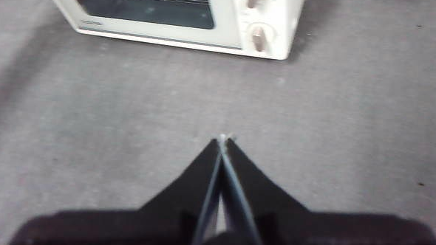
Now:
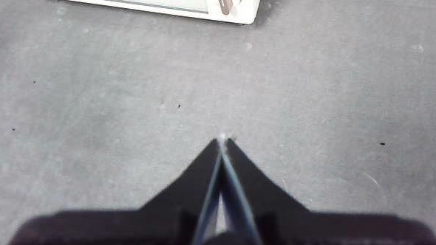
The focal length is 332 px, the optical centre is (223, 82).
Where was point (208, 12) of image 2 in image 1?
[241, 48]
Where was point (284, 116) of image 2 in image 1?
[318, 153]
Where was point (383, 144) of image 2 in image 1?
[422, 184]
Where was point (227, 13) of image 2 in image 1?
[260, 50]
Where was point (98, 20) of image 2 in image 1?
[137, 55]
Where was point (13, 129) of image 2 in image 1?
[55, 159]
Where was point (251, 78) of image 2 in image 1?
[284, 113]
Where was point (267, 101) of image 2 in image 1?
[301, 137]
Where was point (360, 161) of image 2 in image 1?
[400, 203]
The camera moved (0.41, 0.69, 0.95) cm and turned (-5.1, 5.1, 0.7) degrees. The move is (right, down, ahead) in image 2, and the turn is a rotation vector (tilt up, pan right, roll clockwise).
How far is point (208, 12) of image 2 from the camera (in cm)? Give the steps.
Same point in image 1: (241, 48)
Lens distortion: small
Corrected for the turn = (241, 48) rotated by (5.1, -5.1, -0.7) degrees = (211, 18)
Parallax in y = 18 - 12 = 6 px, too small to triangulate
Depth ≈ 46.3 cm
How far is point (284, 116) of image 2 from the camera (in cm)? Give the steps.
Same point in image 1: (318, 153)
Lens distortion: small
Corrected for the turn = (318, 153) rotated by (5.1, -5.1, -0.7) degrees = (286, 120)
Parallax in y = 120 - 116 = 4 px, too small to triangulate
Depth ≈ 41.5 cm
